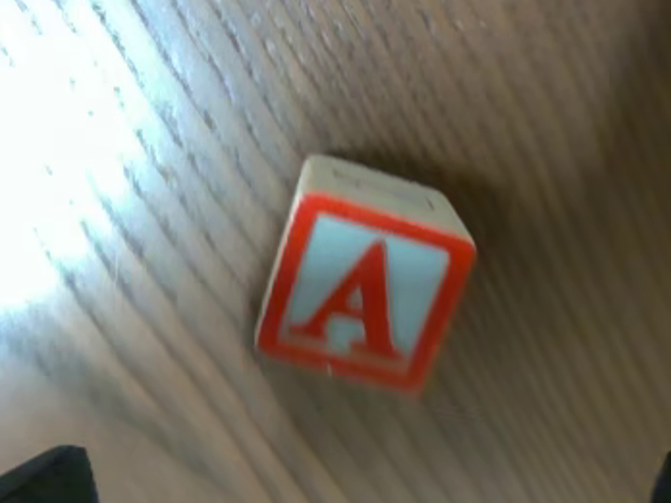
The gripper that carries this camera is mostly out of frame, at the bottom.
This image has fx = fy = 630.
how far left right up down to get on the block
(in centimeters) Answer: 0.2cm to the right and 3.0cm up
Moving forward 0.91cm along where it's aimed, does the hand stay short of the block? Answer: Yep
